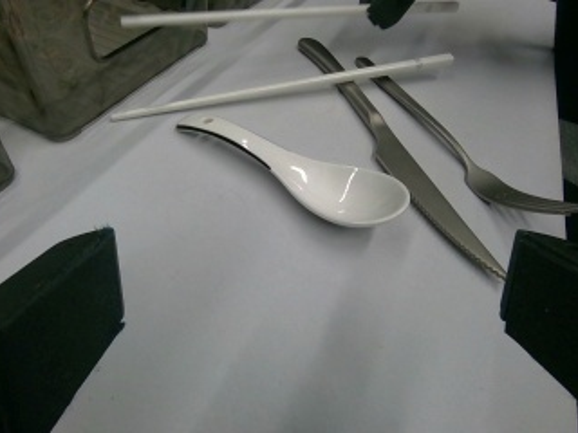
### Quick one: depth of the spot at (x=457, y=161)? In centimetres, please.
24.2 cm.

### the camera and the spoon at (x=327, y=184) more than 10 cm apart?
Yes.

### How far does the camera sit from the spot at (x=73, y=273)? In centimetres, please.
7.0 cm.

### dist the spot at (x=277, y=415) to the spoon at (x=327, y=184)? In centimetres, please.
11.1 cm.

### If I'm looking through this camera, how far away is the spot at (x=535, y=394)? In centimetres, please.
15.5 cm.

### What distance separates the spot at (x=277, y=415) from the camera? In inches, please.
5.4 in.

